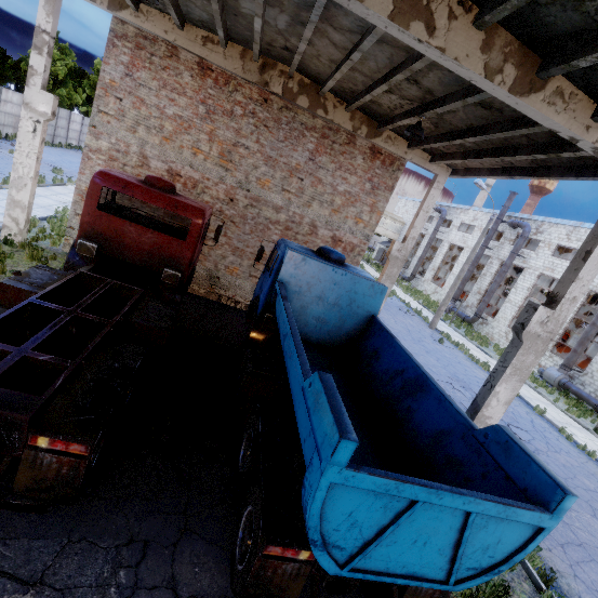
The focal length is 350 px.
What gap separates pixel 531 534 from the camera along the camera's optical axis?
3.83 m

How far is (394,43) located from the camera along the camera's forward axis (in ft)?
22.6

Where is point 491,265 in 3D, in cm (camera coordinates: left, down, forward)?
(-1878, -328, 3377)

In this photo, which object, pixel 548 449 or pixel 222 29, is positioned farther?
pixel 548 449

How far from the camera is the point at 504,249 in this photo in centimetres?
3290

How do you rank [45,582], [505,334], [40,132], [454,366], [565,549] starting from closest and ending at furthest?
[45,582], [565,549], [40,132], [454,366], [505,334]

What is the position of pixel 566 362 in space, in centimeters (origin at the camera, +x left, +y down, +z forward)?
(-1773, 423, 2300)

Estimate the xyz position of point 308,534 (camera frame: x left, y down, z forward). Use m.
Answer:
(-0.09, 2.24, 3.29)

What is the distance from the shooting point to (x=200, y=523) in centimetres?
525

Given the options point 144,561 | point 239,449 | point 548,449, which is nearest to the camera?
point 144,561

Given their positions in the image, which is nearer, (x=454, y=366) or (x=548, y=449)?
(x=548, y=449)

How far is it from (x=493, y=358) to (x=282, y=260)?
21.4 meters

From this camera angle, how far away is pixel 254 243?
13.3 meters

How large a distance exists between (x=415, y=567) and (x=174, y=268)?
26.8 ft

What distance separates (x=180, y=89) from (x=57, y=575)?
40.8ft

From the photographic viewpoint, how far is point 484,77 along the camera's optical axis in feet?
17.0

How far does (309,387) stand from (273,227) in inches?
393

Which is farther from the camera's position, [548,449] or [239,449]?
[548,449]

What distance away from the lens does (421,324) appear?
25392mm

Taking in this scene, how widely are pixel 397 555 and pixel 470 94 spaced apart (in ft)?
25.6

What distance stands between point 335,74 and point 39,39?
8467 millimetres

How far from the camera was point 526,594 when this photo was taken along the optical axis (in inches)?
255

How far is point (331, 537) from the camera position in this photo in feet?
11.2
